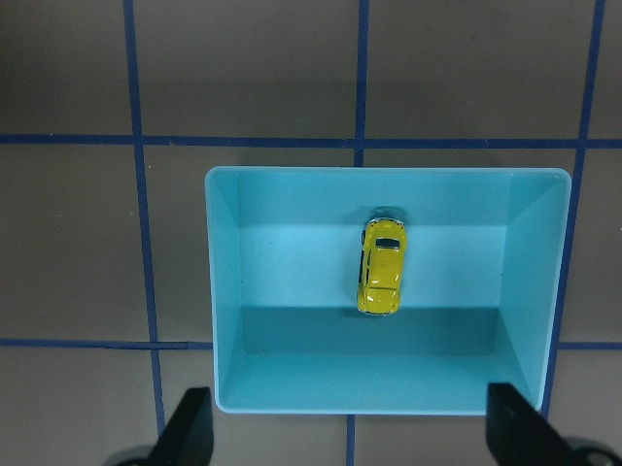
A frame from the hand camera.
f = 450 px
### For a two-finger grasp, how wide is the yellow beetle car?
1.8 in

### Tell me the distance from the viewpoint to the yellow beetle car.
18.8 in

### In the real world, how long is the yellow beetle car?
4.3 in

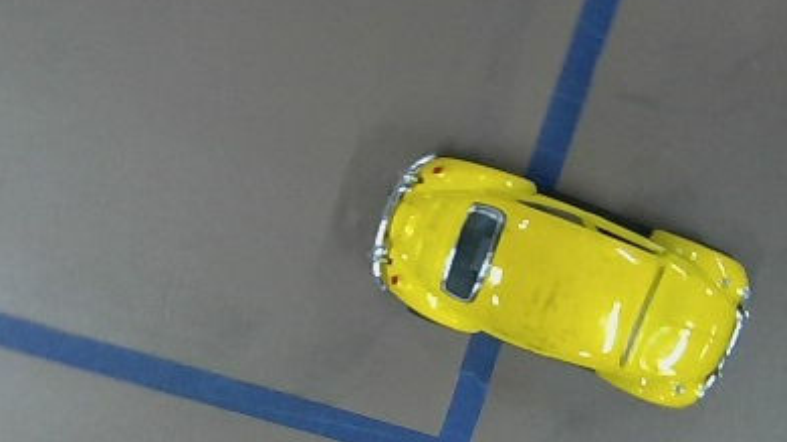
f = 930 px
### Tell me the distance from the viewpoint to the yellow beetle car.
9.8 in

